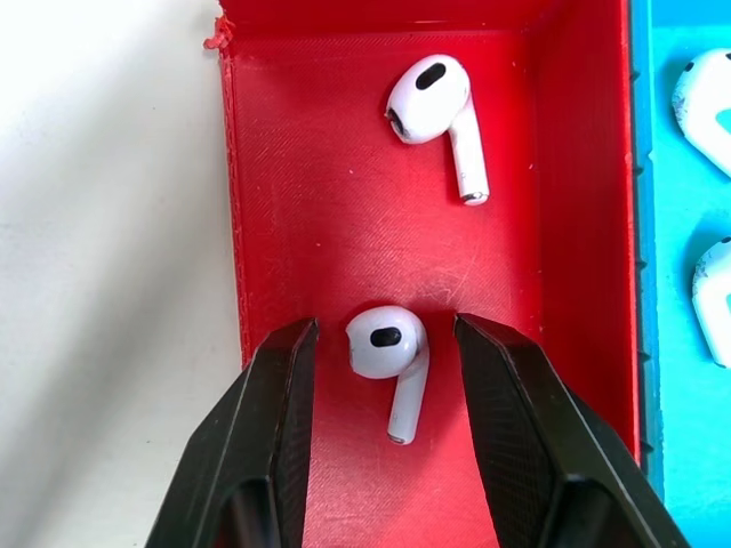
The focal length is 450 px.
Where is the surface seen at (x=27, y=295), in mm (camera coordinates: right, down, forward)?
(-84, 5, 113)

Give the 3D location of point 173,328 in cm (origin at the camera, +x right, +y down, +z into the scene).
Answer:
(-4.8, 1.4, 11.4)

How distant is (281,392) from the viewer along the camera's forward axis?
6.8cm

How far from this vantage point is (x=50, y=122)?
111 mm

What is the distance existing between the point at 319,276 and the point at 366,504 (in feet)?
0.190

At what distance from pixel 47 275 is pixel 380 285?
8.4 cm

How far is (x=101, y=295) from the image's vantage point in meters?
0.114

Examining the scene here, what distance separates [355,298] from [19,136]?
93 millimetres

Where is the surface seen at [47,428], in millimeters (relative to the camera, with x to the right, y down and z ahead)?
(-80, 40, 115)

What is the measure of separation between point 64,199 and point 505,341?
0.360 feet

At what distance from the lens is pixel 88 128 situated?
0.365 feet

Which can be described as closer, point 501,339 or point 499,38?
point 501,339

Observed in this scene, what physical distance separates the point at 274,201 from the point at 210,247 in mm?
20

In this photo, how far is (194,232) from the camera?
11.2 centimetres

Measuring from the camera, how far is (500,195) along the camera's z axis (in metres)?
0.112

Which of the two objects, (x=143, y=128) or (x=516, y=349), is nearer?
(x=516, y=349)

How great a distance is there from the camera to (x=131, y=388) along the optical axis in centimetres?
11.6

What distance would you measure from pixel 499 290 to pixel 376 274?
0.031 metres

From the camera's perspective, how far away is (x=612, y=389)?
0.090m

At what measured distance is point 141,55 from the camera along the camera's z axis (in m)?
0.110
